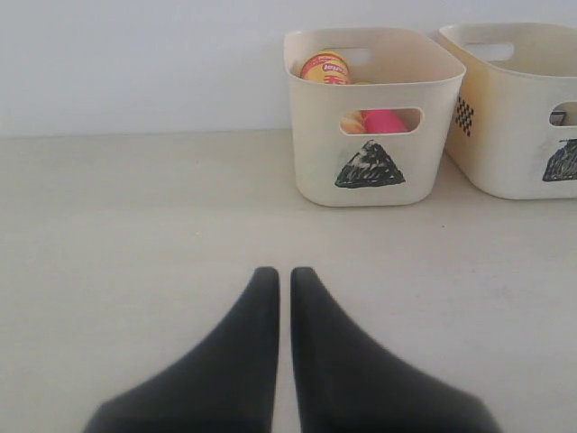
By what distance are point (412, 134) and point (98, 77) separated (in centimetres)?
44.5

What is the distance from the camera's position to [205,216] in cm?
48.5

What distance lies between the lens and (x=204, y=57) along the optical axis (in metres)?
0.624

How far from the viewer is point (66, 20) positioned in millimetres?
586

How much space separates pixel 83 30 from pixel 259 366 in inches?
25.10

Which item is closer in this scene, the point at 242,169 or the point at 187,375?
the point at 187,375

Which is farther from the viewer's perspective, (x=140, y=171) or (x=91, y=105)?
(x=91, y=105)

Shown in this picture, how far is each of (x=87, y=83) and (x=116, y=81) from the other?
0.040m

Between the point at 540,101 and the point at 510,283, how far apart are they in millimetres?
175

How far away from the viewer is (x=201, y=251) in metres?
0.434

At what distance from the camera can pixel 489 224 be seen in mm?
467

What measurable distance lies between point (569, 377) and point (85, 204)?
485mm

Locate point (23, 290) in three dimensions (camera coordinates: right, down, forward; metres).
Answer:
(-0.228, 0.082, 0.389)

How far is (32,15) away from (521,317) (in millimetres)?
652

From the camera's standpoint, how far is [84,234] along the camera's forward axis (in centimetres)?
45.9

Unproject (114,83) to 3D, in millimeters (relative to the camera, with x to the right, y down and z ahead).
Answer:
(-244, -160, 636)

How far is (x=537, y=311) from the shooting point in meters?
0.364

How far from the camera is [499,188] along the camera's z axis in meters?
0.496

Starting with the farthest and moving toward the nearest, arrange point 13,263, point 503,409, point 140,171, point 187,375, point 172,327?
point 140,171
point 13,263
point 172,327
point 503,409
point 187,375

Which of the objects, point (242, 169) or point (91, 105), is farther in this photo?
point (91, 105)

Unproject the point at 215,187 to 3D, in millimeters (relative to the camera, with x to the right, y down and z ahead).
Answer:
(-86, -11, 539)

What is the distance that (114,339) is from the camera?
13.53 inches

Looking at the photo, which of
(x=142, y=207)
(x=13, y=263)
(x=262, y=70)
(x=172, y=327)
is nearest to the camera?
(x=172, y=327)
